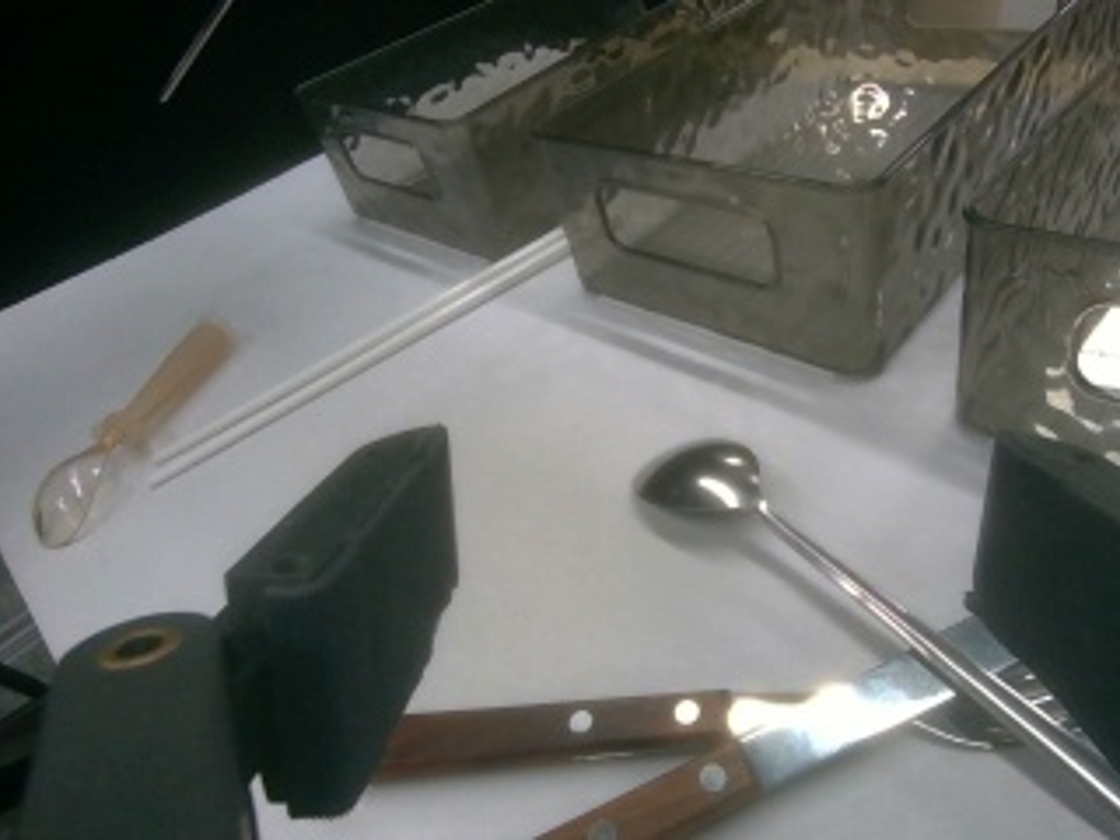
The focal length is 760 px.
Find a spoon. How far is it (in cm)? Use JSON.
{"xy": [71, 488], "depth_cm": 32.1}
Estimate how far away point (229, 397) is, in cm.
34.9
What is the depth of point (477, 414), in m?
0.305
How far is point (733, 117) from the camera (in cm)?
40.2
